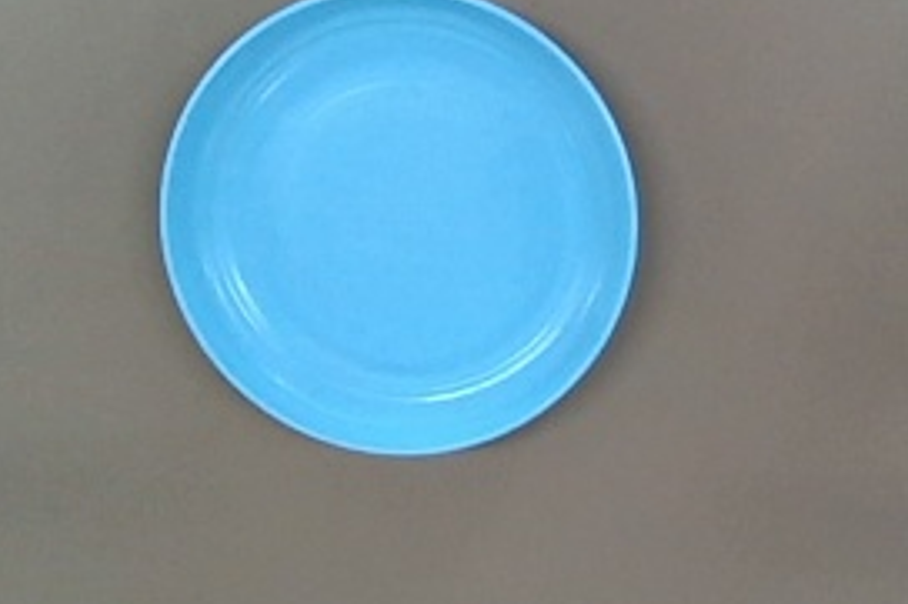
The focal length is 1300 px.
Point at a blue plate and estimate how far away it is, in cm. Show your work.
Position in the image: (395, 221)
Edge pixels: (158, 220), (639, 220)
Size in pixels = 639 - 158 = 481 px
True size: about 20.5 cm
Distance from the camera = focal length * true size / size in pixels = 1300 * 20.5 / 481 = 55.4 cm
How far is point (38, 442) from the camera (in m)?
0.586
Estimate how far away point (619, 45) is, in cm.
54.6
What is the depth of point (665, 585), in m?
0.592
